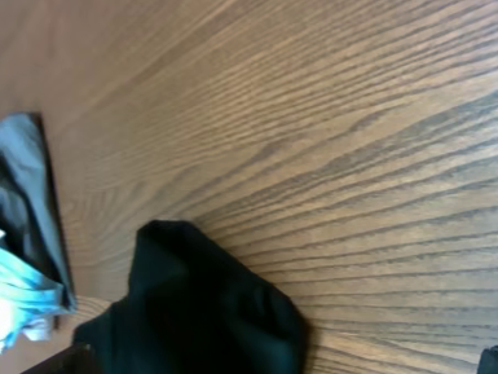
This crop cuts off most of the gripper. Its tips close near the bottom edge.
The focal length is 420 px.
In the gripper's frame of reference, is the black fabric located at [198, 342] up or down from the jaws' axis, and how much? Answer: 10.1 cm down
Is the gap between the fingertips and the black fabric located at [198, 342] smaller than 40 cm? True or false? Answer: True
